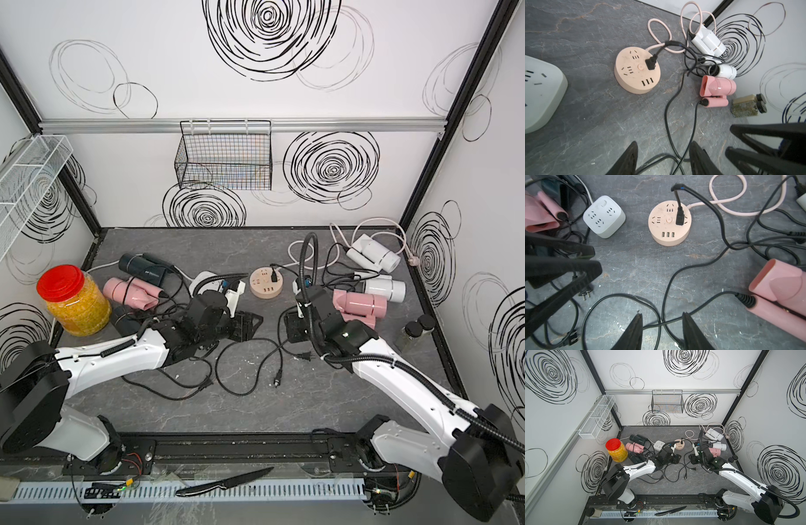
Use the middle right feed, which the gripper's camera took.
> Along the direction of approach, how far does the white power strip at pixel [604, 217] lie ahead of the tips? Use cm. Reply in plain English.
The forward distance from the fingertips along the tool axis to the white power strip at pixel [604, 217] is 23.0 cm.
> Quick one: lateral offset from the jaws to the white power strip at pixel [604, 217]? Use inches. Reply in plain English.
The lateral shift required before the jaws line up with the white power strip at pixel [604, 217] is 6.5 in left.
